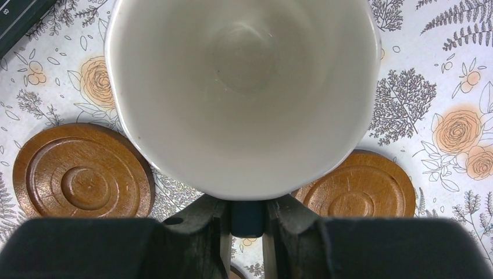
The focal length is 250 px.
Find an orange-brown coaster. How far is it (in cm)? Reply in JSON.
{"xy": [82, 177], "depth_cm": 20.8}
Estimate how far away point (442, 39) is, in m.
0.19
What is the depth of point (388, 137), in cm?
21.0
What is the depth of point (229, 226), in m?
0.11
